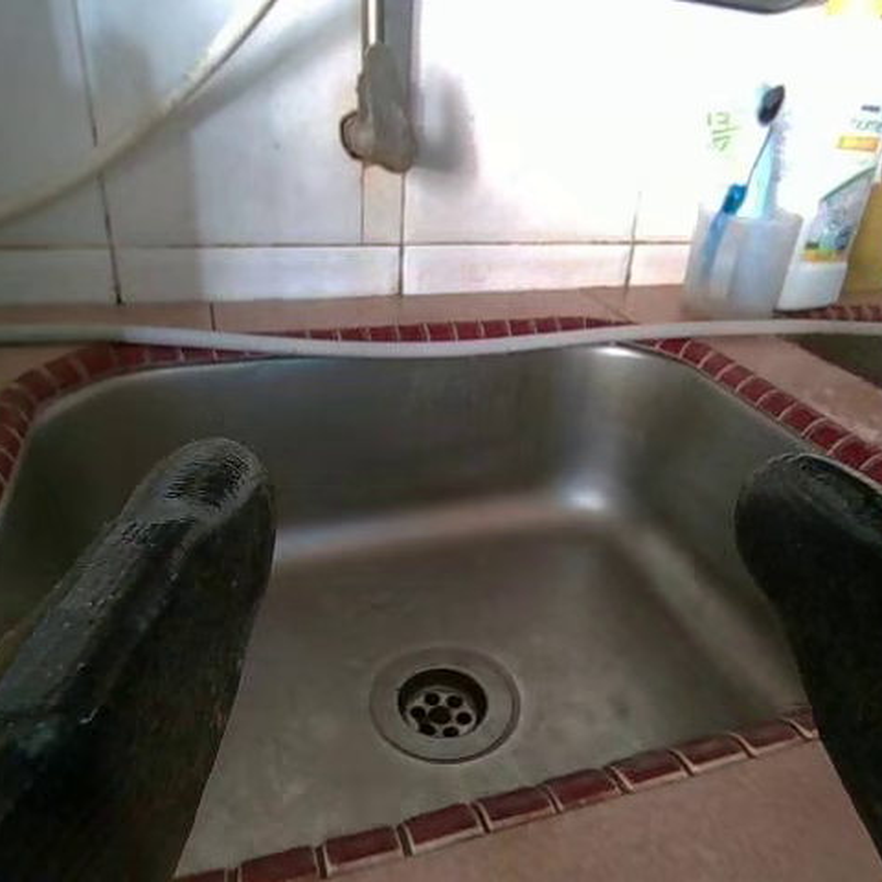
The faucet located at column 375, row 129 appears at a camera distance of 418mm.
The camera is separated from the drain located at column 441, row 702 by 422mm.
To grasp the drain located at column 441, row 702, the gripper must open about 83mm.
